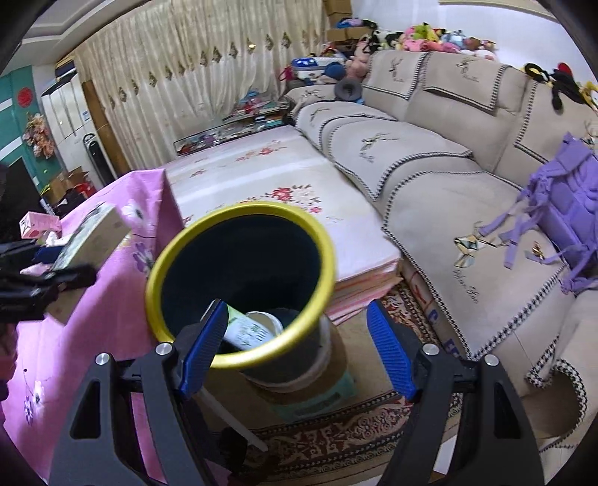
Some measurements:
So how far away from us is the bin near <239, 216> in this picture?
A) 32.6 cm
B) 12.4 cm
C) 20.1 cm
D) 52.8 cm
A
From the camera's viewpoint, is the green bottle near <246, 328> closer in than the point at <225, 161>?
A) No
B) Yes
B
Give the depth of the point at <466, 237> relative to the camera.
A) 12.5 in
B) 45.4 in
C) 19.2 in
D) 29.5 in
C
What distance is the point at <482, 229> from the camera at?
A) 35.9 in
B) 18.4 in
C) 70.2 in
B
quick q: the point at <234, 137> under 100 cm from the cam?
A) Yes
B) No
B
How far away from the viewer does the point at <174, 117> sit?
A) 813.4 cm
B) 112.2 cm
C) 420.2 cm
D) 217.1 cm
D
